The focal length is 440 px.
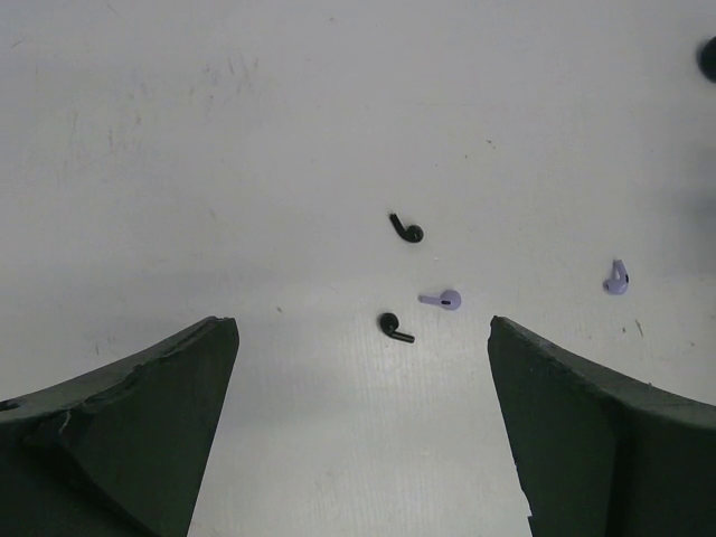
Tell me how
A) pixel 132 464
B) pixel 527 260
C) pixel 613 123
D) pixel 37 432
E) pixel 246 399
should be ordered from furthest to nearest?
pixel 613 123 > pixel 527 260 > pixel 246 399 > pixel 132 464 > pixel 37 432

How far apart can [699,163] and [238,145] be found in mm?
442

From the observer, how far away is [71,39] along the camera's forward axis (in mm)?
340

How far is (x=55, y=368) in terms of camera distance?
0.307m

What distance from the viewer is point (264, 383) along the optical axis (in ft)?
1.085

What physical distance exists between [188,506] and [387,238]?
27.3 cm

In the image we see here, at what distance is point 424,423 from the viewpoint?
34.8cm

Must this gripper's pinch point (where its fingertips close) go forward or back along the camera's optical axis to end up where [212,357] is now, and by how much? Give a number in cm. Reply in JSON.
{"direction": "back", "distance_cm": 2.0}

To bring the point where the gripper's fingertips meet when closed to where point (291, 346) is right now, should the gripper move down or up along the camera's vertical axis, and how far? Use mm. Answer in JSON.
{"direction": "down", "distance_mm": 38}

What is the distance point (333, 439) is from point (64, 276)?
0.232m

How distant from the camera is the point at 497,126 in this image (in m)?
0.395

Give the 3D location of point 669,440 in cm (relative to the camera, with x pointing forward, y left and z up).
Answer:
(6.1, -4.3, -2.3)

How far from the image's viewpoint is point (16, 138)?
323 mm

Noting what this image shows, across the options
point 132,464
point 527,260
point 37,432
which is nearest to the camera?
point 37,432

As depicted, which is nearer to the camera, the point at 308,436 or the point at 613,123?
the point at 308,436

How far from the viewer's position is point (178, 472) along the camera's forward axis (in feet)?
0.350

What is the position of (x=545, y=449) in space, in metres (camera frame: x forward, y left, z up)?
(0.102, -0.044, -0.041)

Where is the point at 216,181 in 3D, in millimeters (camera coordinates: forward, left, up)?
(344, 112, 72)

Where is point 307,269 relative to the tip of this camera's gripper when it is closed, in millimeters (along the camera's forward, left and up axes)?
(199, 41, 21)

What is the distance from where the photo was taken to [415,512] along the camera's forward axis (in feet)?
1.107

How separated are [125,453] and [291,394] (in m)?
0.256

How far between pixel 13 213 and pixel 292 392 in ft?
0.794

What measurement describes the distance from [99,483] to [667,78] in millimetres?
558

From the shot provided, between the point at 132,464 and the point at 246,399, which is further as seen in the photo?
the point at 246,399

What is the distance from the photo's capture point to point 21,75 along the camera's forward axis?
1.081 feet

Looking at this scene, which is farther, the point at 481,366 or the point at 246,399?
the point at 481,366

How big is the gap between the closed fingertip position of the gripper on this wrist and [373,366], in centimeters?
20.6
